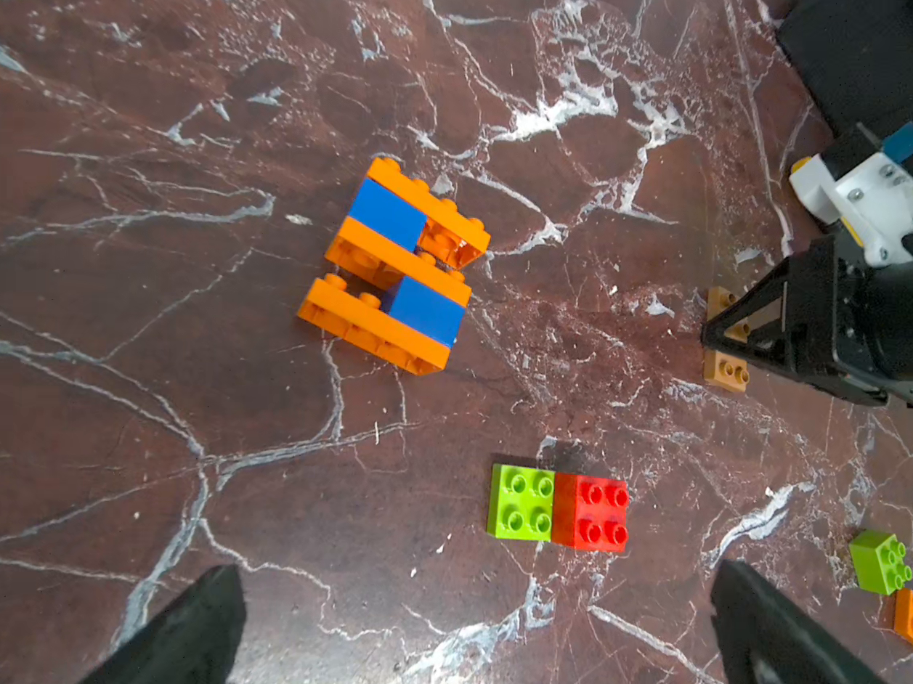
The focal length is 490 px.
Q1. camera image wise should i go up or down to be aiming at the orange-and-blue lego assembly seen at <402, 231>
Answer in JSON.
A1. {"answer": "up"}

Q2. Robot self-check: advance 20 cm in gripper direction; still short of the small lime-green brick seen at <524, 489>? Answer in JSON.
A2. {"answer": false}

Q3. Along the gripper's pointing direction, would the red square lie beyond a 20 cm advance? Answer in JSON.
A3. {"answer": false}

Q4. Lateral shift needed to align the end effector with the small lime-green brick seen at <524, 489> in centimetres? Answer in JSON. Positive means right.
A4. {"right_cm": 2.4}

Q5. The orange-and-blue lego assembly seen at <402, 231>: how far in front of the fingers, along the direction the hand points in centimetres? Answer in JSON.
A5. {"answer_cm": 14.4}

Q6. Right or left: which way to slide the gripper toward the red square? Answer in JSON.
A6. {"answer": "right"}

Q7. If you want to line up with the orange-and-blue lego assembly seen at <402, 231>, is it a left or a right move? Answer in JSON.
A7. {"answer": "left"}

